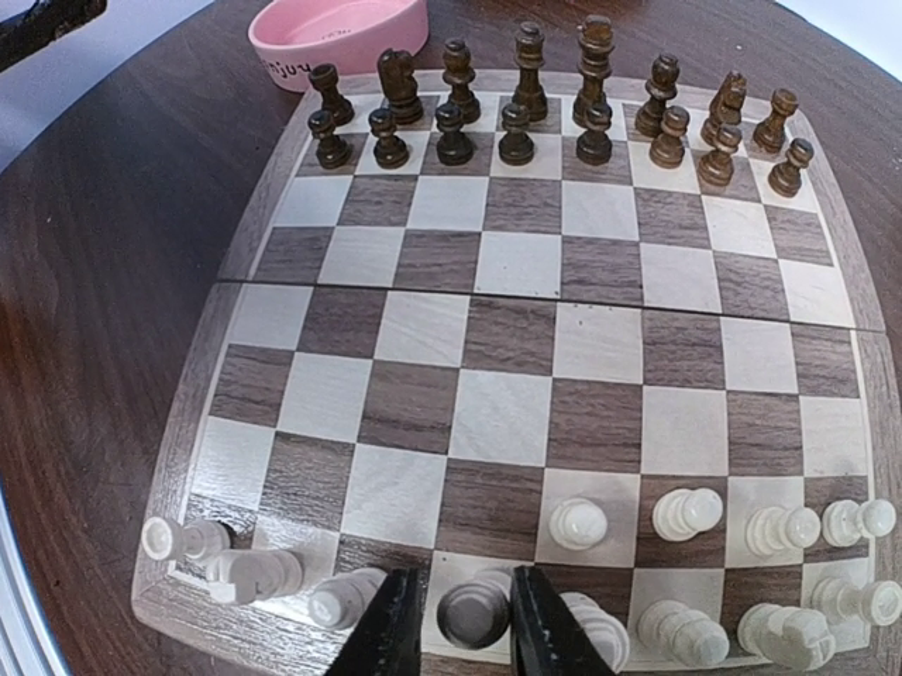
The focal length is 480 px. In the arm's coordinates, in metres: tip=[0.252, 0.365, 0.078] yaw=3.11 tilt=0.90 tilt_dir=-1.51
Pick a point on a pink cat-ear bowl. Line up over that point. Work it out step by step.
Pink cat-ear bowl: at (296, 35)
Where the gripper would land: (465, 590)
Offset right in the image ≈ -0.130 m
Offset up in the image ≈ 0.353 m
Image right, in the arm's axes = (cos(yaw), sin(yaw)) = (cos(3.11), sin(3.11)) = (-1.000, 0.032)
Image up, in the arm's axes = (-sin(yaw), cos(yaw)) = (-0.032, -1.000)
Move = offset right × image right + offset up × image up = -0.130 × (-1.000, 0.032) + 0.353 × (-0.032, -1.000) = (0.119, -0.357) m
Target = tip + move = (0.252, 0.365) + (0.119, -0.357) = (0.371, 0.008) m
Distance to move = √(0.119² + (-0.357)²) = 0.376 m
Already lined up (within 0.02 m)? 0.376 ≥ 0.02, so no
